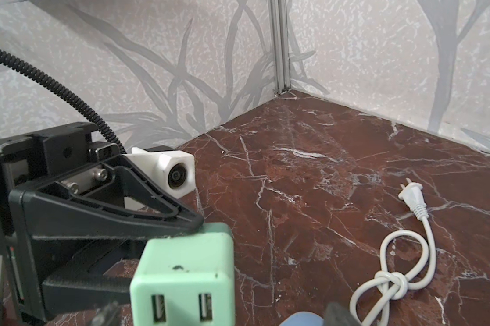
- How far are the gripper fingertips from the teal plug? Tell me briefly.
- Around 0.022 meters to the teal plug.
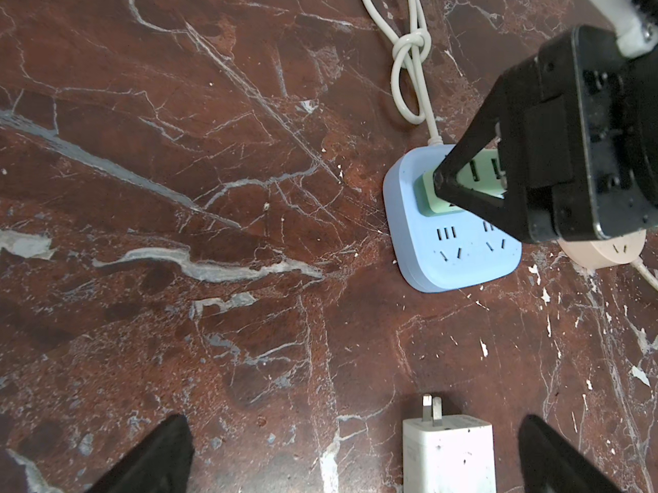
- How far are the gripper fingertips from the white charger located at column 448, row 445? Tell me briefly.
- Around 0.143 meters to the white charger located at column 448, row 445.
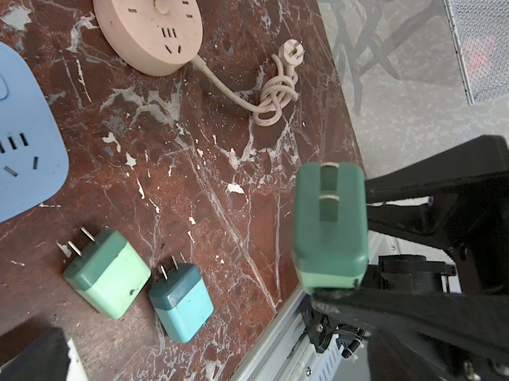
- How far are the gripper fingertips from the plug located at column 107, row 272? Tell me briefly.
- Around 0.141 meters to the plug located at column 107, row 272.
